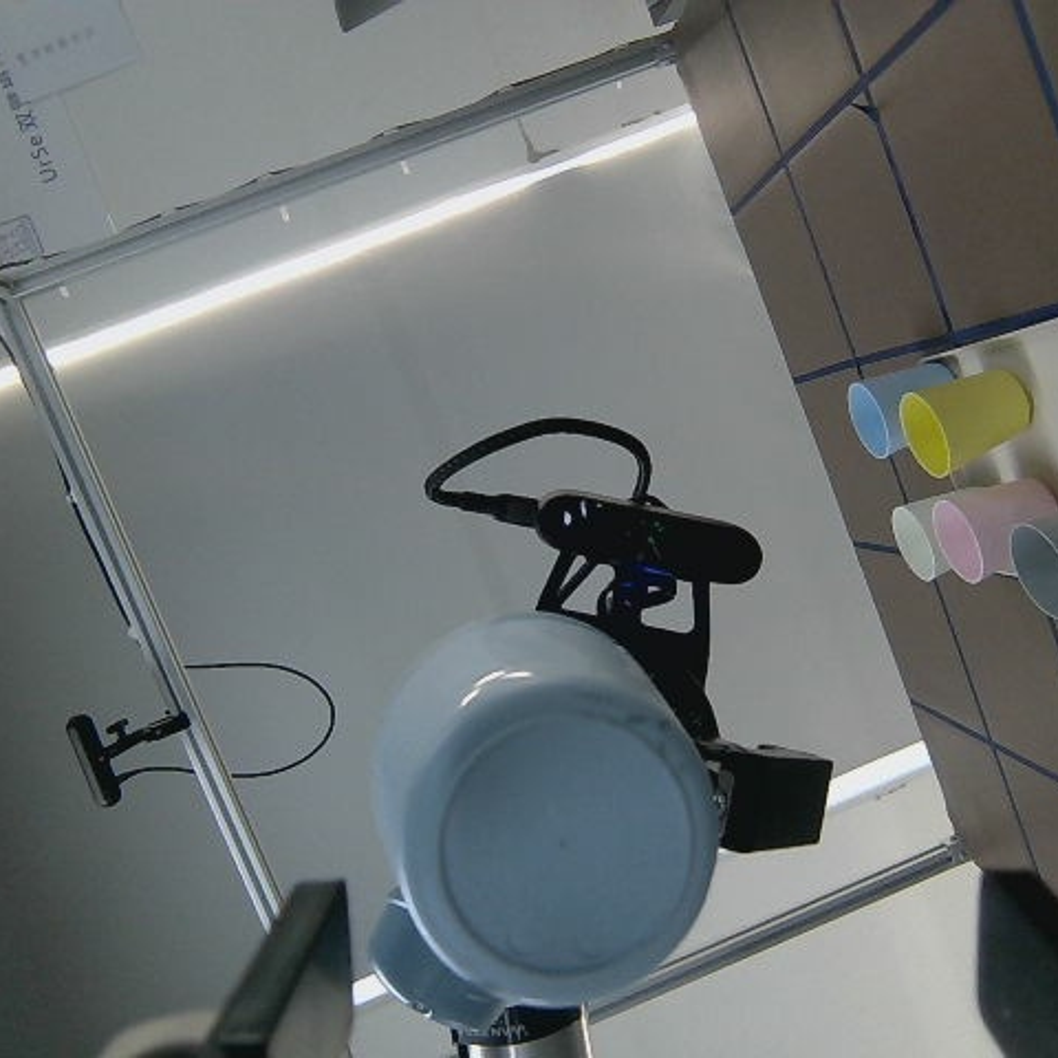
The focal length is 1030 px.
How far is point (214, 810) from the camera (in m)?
1.369
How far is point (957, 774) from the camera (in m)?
1.362
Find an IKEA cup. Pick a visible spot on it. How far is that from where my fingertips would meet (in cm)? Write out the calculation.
Where the fingertips would meet: pixel (657, 898), depth ~ 16.0 cm
IKEA cup: pixel (966, 417), depth ~ 82.9 cm
Ahead = object depth - fingertip depth = 82.9 - 16.0 = 66.9 cm
Right of the fingertips ~ 29.9 cm
Down from the fingertips ~ -14.8 cm
Total distance = sqrt(ahead**2 + right**2 + down**2) = sqrt(66.9**2 + 29.9**2 + (-14.8)**2) = 74.8 cm
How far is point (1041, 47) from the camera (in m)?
0.666
